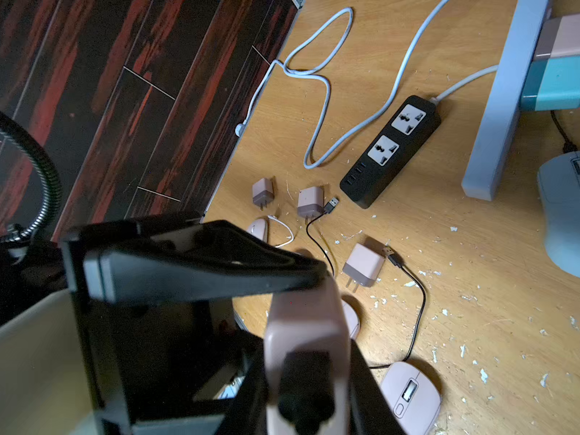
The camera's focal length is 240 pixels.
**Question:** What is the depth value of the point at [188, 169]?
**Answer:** 0.700 meters

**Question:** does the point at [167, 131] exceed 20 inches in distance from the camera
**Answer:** yes

